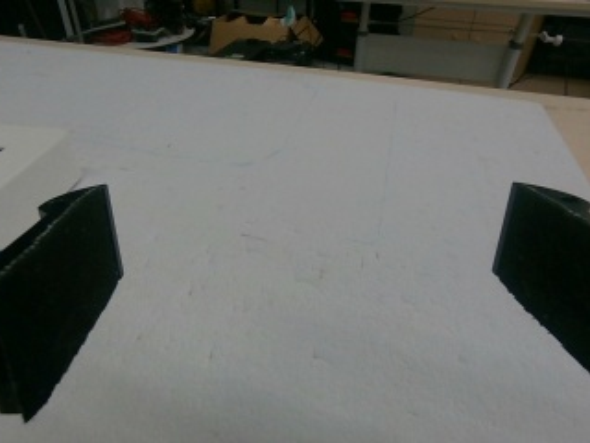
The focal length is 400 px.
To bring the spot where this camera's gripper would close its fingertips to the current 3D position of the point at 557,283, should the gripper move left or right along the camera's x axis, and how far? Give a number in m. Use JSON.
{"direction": "right", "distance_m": 0.048}

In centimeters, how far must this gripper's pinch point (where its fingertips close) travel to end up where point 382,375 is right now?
6.3

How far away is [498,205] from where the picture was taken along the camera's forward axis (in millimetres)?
232

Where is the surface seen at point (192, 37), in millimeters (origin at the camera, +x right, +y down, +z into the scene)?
(-743, -1330, 2856)

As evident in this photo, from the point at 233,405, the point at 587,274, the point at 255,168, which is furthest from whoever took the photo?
the point at 255,168

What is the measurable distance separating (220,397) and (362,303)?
0.07 meters

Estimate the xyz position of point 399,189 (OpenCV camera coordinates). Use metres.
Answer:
(0.061, -0.019, 0.241)

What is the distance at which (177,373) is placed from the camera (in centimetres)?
13.8

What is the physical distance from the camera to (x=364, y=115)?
1.082ft

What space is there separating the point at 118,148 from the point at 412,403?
0.23 m

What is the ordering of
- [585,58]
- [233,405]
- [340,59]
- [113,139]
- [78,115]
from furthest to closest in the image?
[340,59] > [585,58] > [78,115] > [113,139] > [233,405]

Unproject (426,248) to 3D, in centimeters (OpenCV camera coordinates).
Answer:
(6.4, 1.3, 19.9)

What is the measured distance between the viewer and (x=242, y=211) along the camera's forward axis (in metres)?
0.22

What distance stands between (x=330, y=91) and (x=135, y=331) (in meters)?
0.29

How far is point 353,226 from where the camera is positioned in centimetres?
21.1

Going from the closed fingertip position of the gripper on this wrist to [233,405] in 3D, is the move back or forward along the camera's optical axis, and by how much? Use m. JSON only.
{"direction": "forward", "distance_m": 0.018}

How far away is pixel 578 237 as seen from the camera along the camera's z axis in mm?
75

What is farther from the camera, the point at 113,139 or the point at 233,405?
the point at 113,139

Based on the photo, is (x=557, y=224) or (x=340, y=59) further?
(x=340, y=59)

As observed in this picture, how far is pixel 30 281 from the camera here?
0.06 m

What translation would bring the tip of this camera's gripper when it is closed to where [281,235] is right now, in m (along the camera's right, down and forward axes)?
(-0.010, 0.001, 0.089)

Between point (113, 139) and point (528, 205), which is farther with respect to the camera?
point (113, 139)

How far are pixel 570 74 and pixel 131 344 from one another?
260.6 cm

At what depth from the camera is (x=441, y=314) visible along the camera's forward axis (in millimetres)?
166

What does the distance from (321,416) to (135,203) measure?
0.491 ft

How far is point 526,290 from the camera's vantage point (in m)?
0.09

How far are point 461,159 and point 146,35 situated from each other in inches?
108.82
